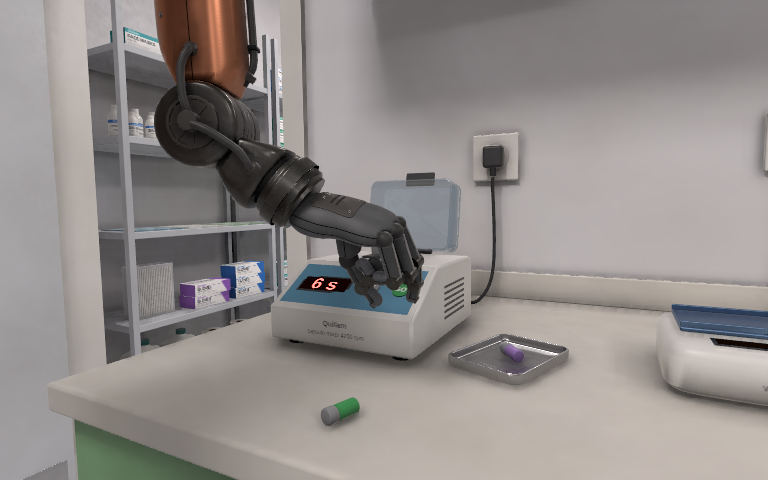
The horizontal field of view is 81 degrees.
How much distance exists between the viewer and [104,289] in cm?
217.2

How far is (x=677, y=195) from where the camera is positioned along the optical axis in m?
0.708

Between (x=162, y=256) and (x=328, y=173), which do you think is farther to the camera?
(x=162, y=256)

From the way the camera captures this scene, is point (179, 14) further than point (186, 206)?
No

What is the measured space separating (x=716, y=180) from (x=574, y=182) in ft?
0.655

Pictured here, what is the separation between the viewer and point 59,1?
1.517m

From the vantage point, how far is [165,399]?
415 millimetres

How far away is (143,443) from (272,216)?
0.227 m

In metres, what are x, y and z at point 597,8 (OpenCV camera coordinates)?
(0.351, -0.381, 0.739)

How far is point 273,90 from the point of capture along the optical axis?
8.631 feet

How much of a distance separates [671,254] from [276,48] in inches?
97.19

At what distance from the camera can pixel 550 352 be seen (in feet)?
1.717

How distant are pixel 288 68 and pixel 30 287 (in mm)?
1131

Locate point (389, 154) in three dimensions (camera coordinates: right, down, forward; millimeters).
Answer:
(11, -178, 933)

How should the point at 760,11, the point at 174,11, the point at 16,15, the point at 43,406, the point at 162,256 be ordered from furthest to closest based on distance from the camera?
the point at 162,256
the point at 43,406
the point at 16,15
the point at 760,11
the point at 174,11

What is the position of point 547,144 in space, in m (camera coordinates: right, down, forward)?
(0.288, -0.168, 0.790)

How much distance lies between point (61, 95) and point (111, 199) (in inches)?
29.86

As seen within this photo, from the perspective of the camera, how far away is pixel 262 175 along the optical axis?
360 millimetres

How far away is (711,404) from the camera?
1.287ft

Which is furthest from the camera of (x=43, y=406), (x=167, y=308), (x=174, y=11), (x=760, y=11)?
(x=167, y=308)

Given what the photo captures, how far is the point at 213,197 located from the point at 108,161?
2.135ft

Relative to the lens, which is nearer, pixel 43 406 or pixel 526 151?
pixel 526 151

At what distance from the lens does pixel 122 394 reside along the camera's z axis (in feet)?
1.401
